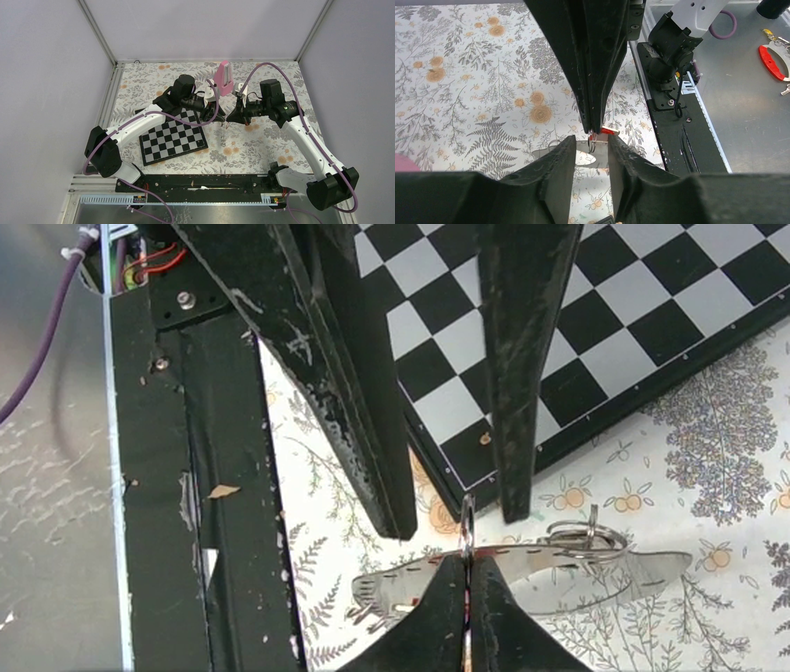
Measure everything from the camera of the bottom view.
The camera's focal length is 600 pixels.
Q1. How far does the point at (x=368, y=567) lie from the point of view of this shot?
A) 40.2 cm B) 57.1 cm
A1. A)

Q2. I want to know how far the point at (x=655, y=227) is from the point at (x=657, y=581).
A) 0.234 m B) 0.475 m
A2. A)

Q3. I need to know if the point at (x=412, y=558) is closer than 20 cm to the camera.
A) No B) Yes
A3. A)

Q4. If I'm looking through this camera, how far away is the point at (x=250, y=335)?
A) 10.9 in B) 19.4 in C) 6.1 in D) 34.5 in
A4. B)

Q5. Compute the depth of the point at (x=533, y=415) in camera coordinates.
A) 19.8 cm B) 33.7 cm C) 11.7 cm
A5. C)

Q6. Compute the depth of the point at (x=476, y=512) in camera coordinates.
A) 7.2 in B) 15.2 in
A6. B)

